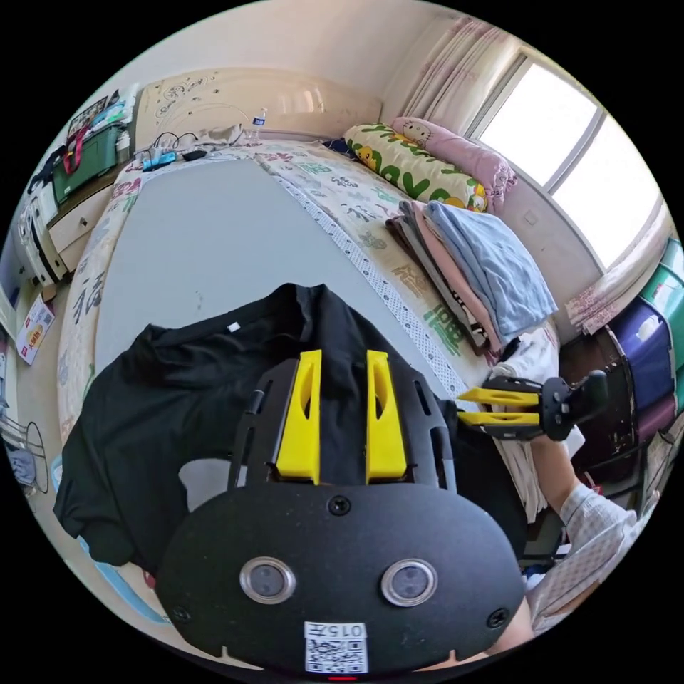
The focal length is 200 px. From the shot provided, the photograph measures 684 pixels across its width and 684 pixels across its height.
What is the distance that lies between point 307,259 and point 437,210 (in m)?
0.362

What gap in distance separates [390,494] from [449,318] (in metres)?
0.468

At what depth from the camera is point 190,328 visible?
0.224m

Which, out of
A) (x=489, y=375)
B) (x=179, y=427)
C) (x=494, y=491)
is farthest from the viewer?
(x=489, y=375)

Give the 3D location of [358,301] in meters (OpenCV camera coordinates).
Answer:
(0.023, -0.085, 0.350)

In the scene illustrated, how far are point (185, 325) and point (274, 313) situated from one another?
0.133m

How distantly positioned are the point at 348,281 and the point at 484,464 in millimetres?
425

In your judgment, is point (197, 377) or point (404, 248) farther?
point (404, 248)

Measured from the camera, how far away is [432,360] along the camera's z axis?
1.136 feet

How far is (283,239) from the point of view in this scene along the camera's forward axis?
0.372 metres

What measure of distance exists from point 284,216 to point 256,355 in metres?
0.383

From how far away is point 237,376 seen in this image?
21.5 centimetres

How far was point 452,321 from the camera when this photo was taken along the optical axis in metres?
0.433

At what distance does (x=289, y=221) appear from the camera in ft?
1.359

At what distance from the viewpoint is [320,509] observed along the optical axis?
45 mm

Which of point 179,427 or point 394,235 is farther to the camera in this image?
point 394,235

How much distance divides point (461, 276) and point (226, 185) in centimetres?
74.5

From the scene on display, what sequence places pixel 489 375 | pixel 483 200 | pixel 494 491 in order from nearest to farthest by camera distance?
pixel 494 491, pixel 489 375, pixel 483 200

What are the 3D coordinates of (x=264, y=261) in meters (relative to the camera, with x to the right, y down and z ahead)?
(-0.147, -0.161, 0.327)

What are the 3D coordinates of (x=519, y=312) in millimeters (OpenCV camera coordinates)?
(435, -92, 378)

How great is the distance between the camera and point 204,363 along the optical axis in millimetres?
209

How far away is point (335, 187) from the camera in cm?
63.5
